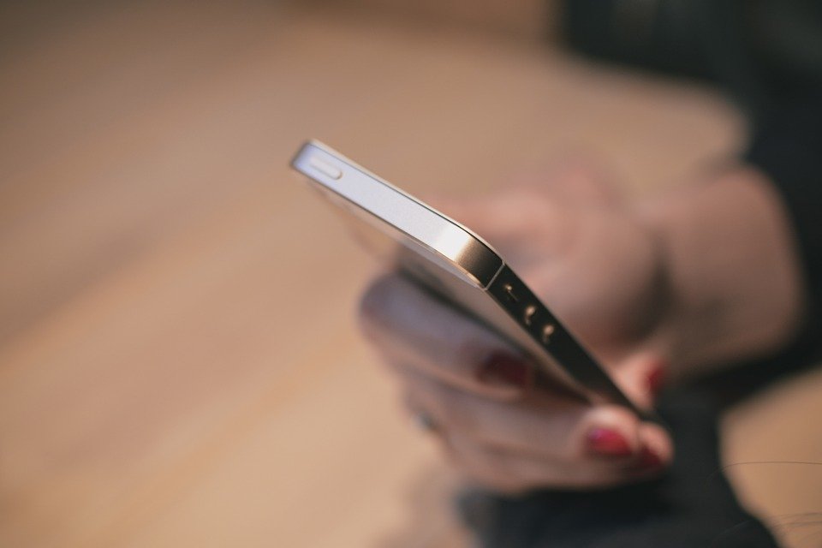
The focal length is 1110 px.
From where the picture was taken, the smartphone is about 0.229 metres away.
